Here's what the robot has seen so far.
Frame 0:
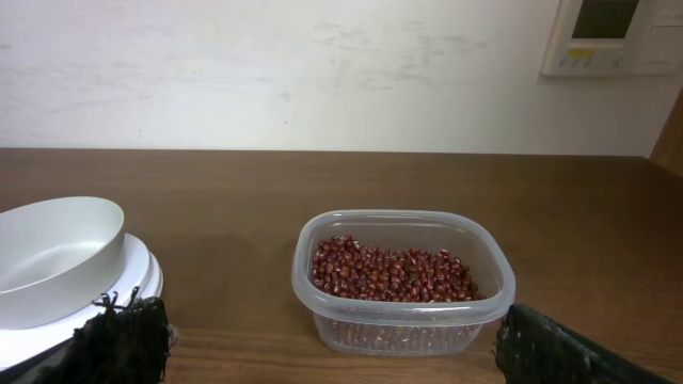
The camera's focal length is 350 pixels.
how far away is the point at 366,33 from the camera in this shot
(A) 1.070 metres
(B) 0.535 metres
B

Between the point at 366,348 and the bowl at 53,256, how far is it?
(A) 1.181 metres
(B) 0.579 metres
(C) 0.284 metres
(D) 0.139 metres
C

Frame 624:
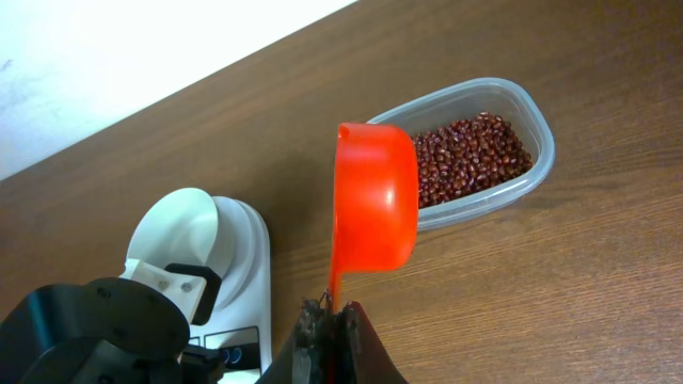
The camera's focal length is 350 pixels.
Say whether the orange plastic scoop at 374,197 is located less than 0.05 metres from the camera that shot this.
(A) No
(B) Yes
A

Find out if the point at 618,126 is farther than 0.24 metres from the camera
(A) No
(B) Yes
B

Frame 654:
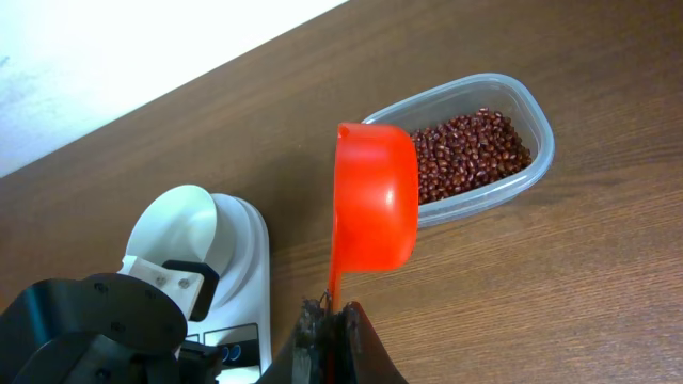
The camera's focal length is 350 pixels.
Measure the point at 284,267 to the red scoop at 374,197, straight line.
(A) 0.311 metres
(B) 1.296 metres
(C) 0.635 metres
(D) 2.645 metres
A

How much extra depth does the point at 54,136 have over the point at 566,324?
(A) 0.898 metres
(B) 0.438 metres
B

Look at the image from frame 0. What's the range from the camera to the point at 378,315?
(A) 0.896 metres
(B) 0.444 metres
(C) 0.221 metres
C

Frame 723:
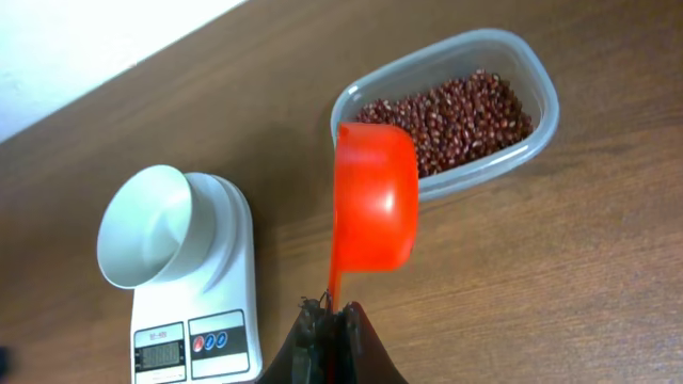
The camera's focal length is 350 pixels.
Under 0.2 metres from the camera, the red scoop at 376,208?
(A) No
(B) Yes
B

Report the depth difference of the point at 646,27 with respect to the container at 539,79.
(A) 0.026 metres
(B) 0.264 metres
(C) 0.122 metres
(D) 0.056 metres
D

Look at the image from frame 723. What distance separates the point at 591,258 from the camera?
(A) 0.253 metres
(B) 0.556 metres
A

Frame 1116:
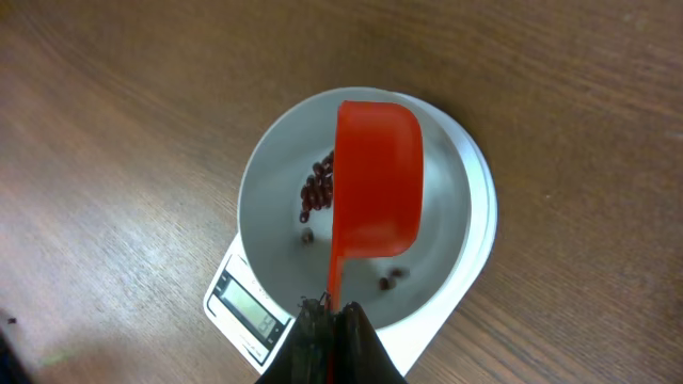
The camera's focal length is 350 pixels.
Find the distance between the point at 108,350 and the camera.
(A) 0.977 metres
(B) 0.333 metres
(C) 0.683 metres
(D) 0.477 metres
B

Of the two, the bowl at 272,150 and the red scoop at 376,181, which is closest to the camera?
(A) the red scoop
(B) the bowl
A

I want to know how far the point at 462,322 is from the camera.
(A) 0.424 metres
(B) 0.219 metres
B

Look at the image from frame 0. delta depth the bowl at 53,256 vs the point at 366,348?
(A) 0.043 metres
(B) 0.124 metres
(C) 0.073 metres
A

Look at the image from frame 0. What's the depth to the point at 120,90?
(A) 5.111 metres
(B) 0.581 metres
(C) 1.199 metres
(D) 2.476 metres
B

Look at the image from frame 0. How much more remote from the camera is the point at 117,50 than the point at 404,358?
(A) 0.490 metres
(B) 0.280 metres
B

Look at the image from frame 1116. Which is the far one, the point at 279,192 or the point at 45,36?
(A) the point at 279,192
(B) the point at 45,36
B

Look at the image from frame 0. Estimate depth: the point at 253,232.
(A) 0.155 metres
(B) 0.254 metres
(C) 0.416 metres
C

